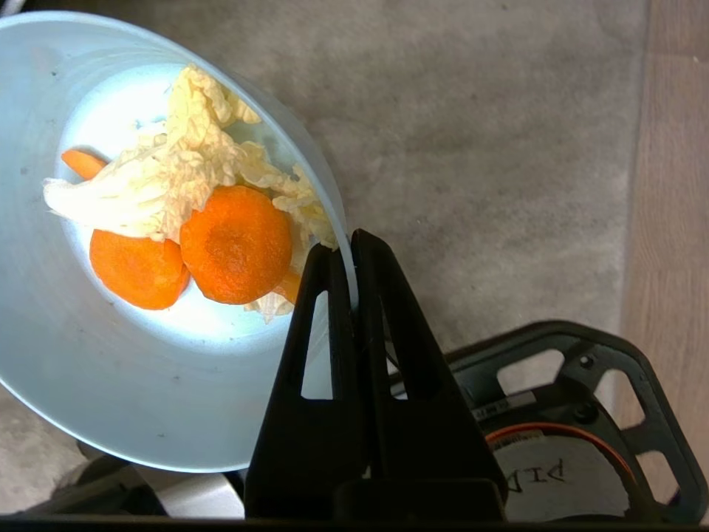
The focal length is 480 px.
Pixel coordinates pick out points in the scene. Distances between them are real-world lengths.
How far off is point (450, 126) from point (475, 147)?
0.159 feet

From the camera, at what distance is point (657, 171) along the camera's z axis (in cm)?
71.6

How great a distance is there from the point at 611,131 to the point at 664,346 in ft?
1.212

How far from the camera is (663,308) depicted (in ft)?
2.591

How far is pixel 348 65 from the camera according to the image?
0.693 meters

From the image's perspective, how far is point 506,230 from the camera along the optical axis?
2.450 ft

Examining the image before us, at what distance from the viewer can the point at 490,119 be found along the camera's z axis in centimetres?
69.1

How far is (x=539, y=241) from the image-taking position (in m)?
0.752

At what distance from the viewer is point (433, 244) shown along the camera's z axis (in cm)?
75.9

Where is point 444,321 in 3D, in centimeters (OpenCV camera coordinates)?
(14.8, 9.3, 81.2)

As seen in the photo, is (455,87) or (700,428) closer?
(455,87)

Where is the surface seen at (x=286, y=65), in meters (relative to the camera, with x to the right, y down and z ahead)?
(-0.101, -0.298, 0.699)

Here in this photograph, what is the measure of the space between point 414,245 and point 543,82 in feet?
0.944

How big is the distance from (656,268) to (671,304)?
7.0 centimetres

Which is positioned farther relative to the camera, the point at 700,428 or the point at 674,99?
the point at 700,428

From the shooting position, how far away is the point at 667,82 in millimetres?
674

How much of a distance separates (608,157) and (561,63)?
0.497 feet

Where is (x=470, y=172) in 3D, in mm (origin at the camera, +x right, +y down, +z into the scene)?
(169, -138, 717)

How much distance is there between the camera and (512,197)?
0.728m

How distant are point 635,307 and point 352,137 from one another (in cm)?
52.1
